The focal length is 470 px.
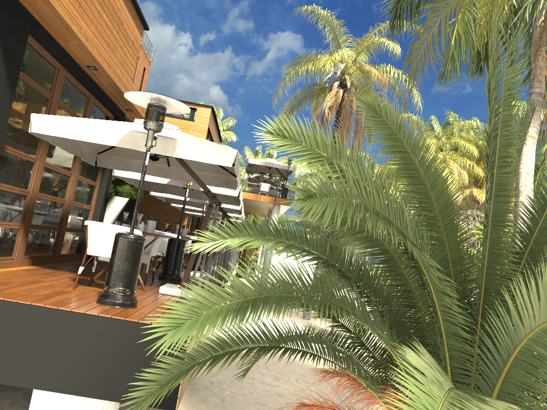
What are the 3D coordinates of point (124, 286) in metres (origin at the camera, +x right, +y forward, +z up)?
(-1.48, 4.68, -0.90)

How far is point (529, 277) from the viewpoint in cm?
352

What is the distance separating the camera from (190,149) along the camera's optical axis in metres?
5.45

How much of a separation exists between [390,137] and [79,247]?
250 inches

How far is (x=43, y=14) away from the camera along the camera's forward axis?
5334 millimetres

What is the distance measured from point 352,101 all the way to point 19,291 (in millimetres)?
17960

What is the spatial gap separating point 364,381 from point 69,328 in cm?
255

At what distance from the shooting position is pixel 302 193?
240 cm

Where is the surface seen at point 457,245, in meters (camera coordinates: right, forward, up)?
(1.61, 4.16, -0.44)

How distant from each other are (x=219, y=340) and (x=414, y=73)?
5409 mm

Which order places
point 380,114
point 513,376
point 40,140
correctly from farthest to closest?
point 40,140 → point 380,114 → point 513,376

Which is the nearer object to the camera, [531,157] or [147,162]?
[147,162]

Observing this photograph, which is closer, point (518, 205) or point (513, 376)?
point (513, 376)

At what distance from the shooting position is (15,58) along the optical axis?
522 centimetres

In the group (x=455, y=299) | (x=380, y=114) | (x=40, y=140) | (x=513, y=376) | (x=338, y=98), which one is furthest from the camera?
(x=338, y=98)

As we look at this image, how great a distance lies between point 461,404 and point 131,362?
2861 mm

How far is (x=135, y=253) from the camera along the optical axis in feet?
15.6

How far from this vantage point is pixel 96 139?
5.41 m

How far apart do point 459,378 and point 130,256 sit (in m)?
3.15

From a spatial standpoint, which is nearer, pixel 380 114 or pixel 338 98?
pixel 380 114

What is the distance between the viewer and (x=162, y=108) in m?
4.96

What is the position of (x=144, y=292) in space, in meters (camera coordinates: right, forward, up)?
(-1.65, 6.06, -1.23)

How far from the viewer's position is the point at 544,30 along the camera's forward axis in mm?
6571
